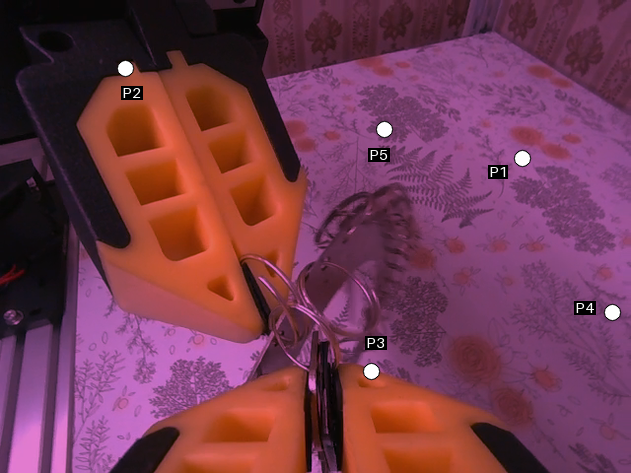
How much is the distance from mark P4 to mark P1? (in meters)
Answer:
approx. 0.211m
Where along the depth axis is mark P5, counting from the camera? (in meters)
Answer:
approx. 0.511m
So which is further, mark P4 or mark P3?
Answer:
mark P4
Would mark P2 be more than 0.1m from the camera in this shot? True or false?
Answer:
false
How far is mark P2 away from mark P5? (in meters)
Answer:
approx. 0.461m
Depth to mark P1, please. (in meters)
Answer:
approx. 0.466m
